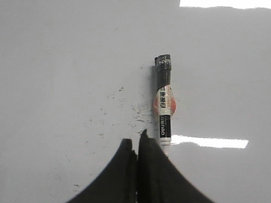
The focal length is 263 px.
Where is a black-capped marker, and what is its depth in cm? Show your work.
Position in the image: (164, 104)
Edges: (162, 55), (168, 152)
Apparent size = sqrt((168 - 162)**2 + (152 - 55)**2) = 97 px
Actual size ~ 12.6 cm
Depth = focal length * actual size / apparent size = 263 * 12.6 / 97 = 34.2 cm
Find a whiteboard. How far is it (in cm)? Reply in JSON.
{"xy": [48, 61], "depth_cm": 37.2}
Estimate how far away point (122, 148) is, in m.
0.112
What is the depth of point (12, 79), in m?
0.367
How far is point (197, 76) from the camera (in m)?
0.365
